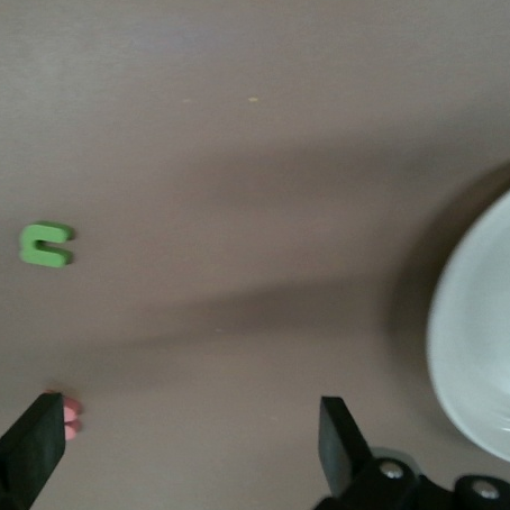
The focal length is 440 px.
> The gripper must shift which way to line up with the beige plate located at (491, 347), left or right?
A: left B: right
B
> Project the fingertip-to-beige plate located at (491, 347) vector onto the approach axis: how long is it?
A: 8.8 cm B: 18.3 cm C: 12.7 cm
A
